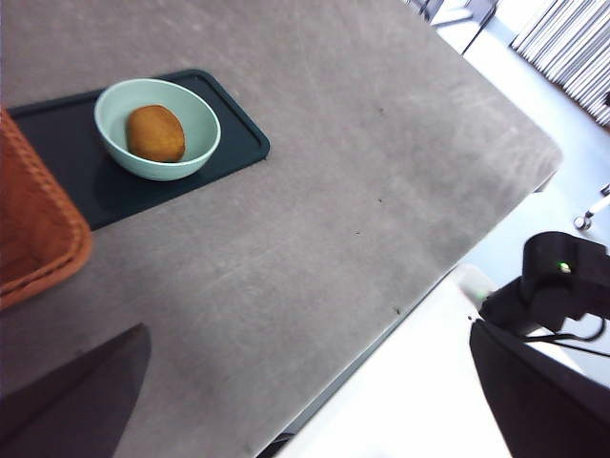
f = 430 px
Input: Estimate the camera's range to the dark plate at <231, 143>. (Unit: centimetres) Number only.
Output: 53.5
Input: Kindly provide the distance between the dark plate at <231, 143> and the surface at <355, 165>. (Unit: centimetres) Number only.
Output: 17.5
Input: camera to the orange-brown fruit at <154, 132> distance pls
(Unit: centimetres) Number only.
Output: 44.6
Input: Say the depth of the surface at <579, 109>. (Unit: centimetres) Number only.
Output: 297.6
